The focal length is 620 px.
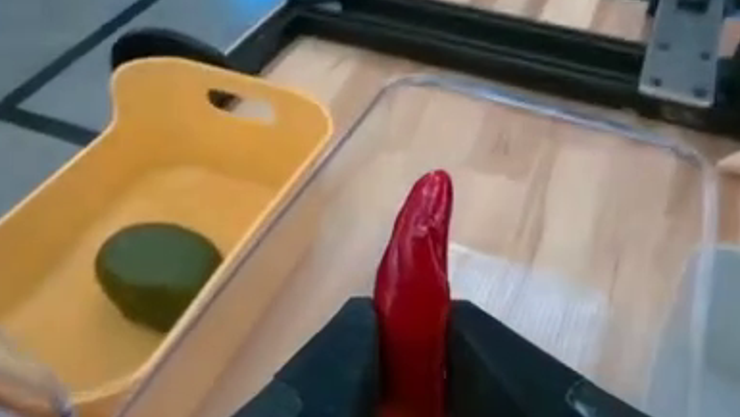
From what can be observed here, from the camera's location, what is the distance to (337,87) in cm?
48.2

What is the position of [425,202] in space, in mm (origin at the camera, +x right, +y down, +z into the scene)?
(9, -1, 106)

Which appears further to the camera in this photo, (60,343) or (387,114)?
(387,114)

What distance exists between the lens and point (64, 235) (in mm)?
344

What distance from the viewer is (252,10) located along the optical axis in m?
2.325

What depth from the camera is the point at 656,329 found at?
32.9 centimetres

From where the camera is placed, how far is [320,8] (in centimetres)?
53.2

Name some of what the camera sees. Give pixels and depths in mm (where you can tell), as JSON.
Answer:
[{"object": "red chili", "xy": [414, 283], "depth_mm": 98}, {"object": "green fruit", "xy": [156, 264], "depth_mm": 304}, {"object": "orange basket", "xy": [185, 160], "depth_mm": 398}, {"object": "empty clear basket", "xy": [541, 196]}]

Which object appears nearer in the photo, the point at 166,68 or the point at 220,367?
the point at 220,367

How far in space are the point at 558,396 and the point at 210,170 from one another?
1.165ft

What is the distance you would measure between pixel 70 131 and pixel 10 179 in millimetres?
227

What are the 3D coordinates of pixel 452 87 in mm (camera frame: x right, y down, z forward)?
(63, -93, 485)

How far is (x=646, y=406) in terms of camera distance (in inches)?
11.68

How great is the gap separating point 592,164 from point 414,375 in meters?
0.362

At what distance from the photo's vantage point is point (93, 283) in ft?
1.112

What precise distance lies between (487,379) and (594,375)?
0.257m

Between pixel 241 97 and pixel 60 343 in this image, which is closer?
pixel 60 343

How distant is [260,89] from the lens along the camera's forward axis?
13.80 inches
